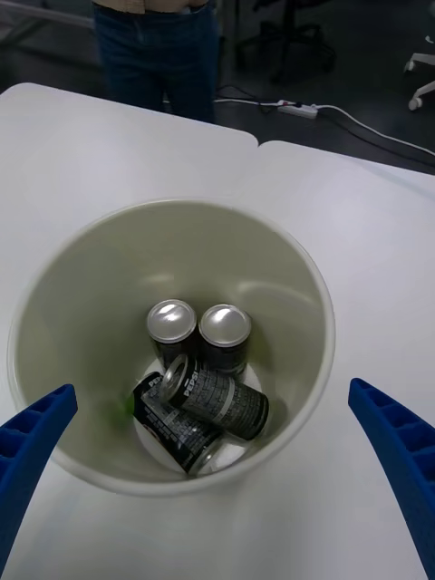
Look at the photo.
### Next: the green bin at (307, 272) or the spot at (121, 269), which is closer to the camera?
green bin at (307, 272)

### The spot at (356, 111): more than 1.2m from the lens or not? True or false?
true

### Next, the distance between the spot at (347, 130) and the green bin at (307, 272). Give it in meters. Number only.
2.06

